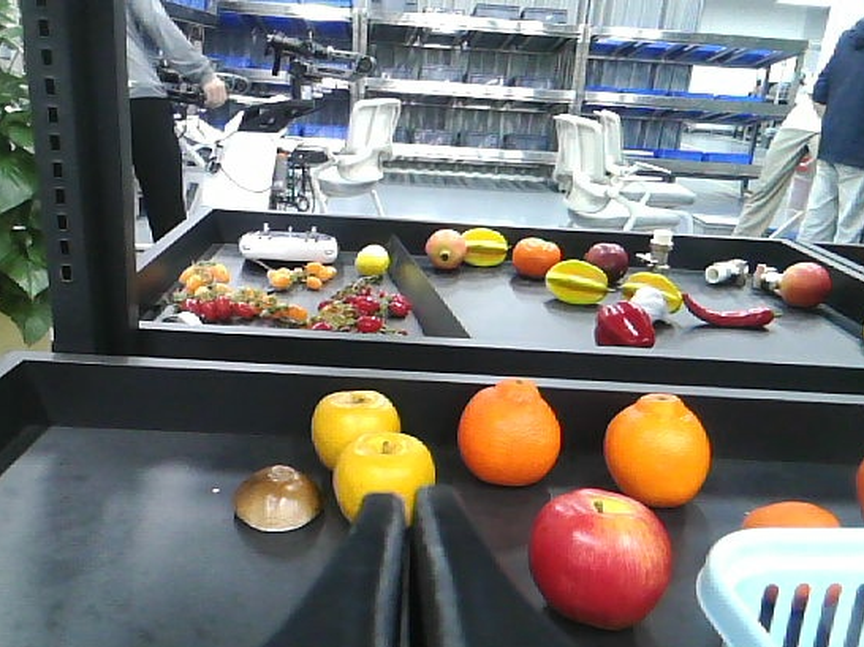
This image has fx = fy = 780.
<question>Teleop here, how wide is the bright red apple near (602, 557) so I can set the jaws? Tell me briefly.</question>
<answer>About 3.6 inches, judging by the image.</answer>
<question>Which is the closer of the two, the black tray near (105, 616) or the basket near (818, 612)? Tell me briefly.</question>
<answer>The basket, by the look of it.</answer>
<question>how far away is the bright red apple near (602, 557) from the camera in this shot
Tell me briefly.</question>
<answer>19.8 inches, roughly.</answer>
